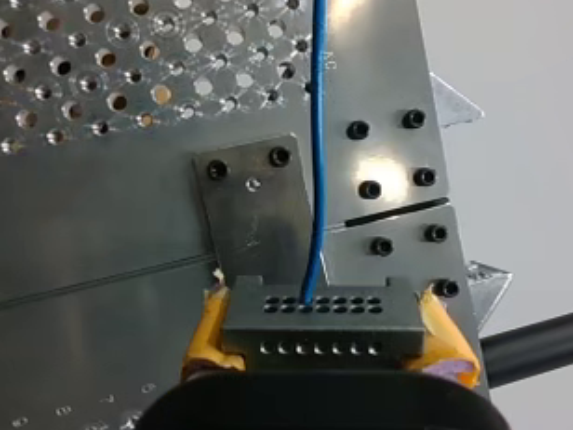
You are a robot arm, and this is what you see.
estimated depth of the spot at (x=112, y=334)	271 mm
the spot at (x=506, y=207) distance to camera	323 mm
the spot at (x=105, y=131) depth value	267 mm
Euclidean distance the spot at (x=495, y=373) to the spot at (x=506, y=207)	99 mm
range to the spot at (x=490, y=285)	311 mm
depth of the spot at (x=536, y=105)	321 mm
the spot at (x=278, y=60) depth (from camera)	274 mm
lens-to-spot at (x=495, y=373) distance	328 mm
